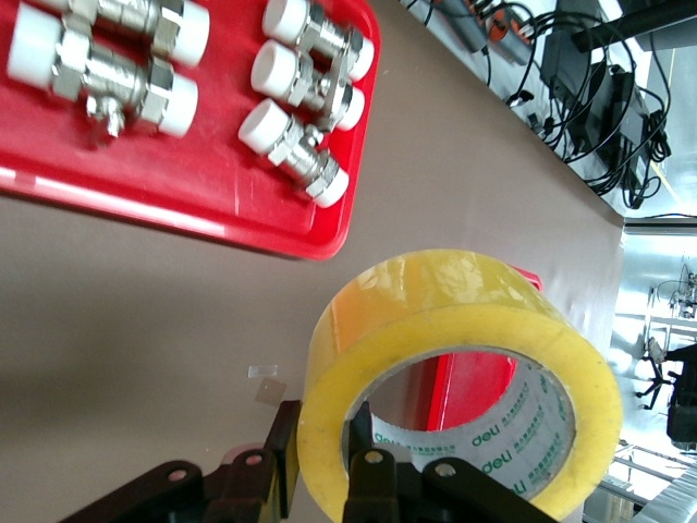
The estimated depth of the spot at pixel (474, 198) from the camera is 25.3in.
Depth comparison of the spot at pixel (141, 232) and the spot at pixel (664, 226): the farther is the spot at pixel (664, 226).
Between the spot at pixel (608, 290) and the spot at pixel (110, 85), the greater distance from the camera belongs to the spot at pixel (608, 290).
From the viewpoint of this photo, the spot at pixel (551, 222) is 33.2in away.
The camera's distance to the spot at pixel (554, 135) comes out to 33.1in.
